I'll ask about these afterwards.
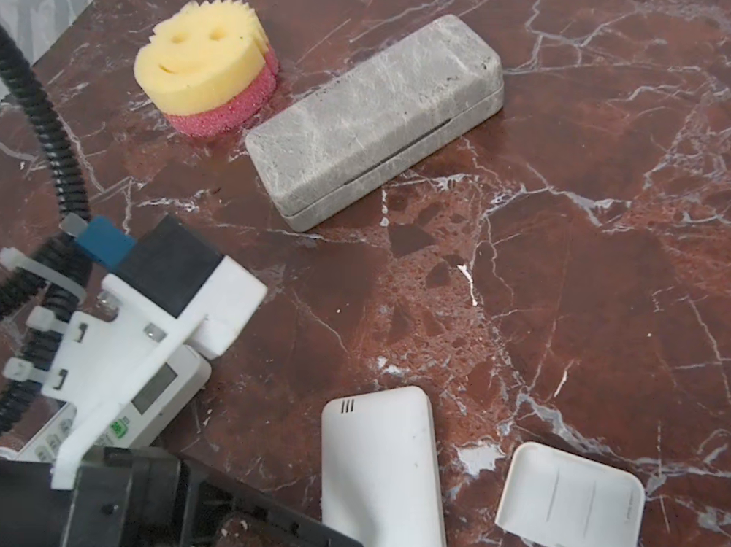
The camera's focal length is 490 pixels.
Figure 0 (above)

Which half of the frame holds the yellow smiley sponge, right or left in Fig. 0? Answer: Left.
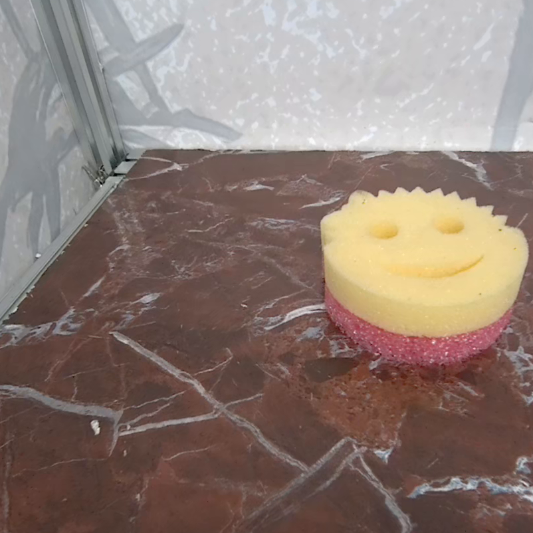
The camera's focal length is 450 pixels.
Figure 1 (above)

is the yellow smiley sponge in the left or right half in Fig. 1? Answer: Right.
